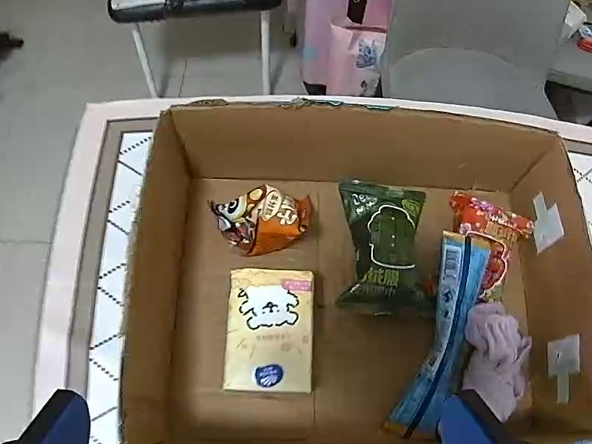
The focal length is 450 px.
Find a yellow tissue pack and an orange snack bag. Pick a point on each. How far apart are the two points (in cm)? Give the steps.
Yellow tissue pack: pixel (269, 334), depth ≈ 32.4 cm
Orange snack bag: pixel (268, 220), depth ≈ 35.1 cm
Offset in the image plane ≈ 8.5 cm
Depth offset = 35.1 - 32.4 = 2.7 cm
Distance = sqrt(offset in the image plane^2 + depth offset^2) = sqrt(8.5^2 + 2.7^2) = 8.9 cm
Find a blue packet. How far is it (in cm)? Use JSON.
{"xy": [440, 337], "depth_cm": 33.1}
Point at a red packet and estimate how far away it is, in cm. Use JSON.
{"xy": [488, 223], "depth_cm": 36.5}
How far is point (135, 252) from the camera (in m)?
0.289
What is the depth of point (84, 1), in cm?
154.2
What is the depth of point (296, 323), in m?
0.328
